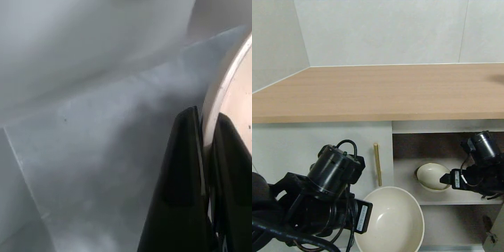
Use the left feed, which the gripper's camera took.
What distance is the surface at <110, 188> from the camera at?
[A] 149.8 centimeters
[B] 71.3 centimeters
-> [B]
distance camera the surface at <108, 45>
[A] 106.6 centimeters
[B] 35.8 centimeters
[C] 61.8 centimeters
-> [B]
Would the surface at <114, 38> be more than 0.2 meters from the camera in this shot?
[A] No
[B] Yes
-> [B]
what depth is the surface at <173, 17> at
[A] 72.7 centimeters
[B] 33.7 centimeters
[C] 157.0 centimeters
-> [B]
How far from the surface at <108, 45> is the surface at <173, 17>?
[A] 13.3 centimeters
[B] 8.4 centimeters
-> [B]
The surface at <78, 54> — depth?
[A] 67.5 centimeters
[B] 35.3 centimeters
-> [B]
